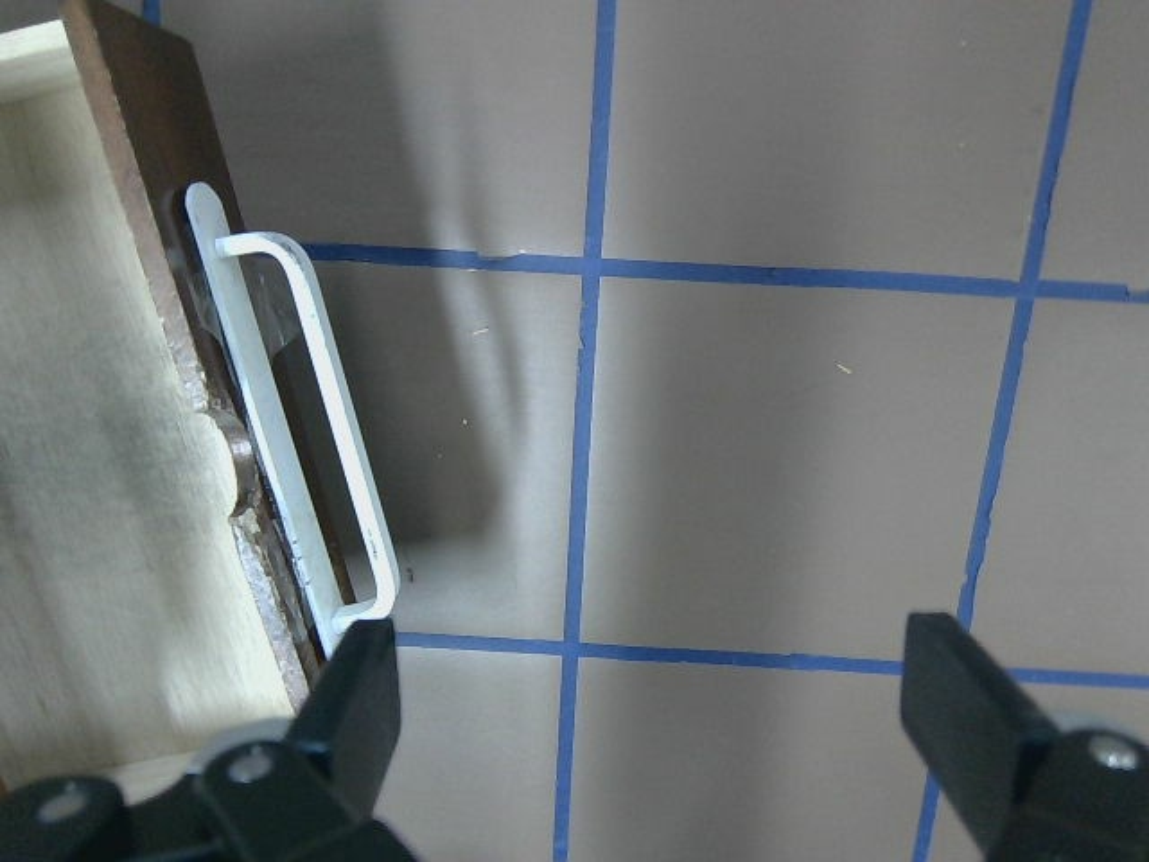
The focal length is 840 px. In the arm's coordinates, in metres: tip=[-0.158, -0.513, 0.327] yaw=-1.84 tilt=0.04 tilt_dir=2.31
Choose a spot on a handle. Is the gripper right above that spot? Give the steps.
Handle: at (221, 246)
Spot straight below the gripper: (633, 359)
Offset right in the image ≈ -0.154 m
Offset up in the image ≈ 0.069 m
Image right, in the arm's axes = (cos(yaw), sin(yaw)) = (cos(-1.84), sin(-1.84)) = (-0.266, -0.964)
Image up, in the arm's axes = (-sin(yaw), cos(yaw)) = (0.964, -0.266)
Move = offset right * image right + offset up * image up = -0.154 * (-0.266, -0.964) + 0.069 * (0.964, -0.266) = (0.107, 0.130) m
Goal = tip + move = (-0.158, -0.513) + (0.107, 0.130) = (-0.051, -0.383) m
Length of the move = sqrt(0.107^2 + 0.130^2) = 0.168 m
Lined up (within 0.02 m)? 0.168 >= 0.02, so no
